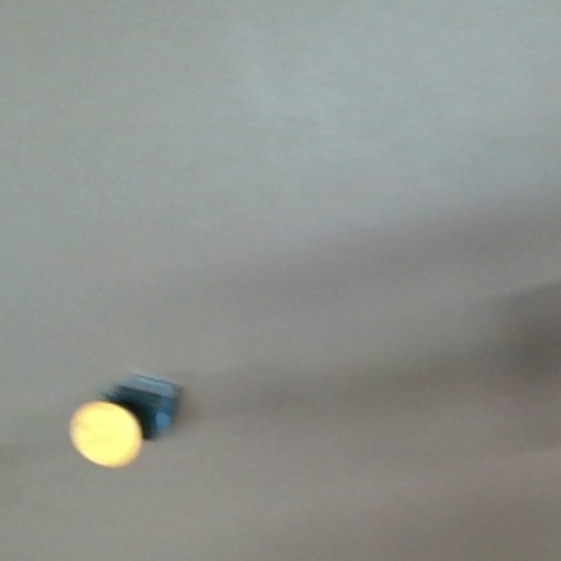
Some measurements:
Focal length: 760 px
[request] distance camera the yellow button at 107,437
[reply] 44.6 cm.
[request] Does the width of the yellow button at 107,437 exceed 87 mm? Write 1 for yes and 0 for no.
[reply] 0
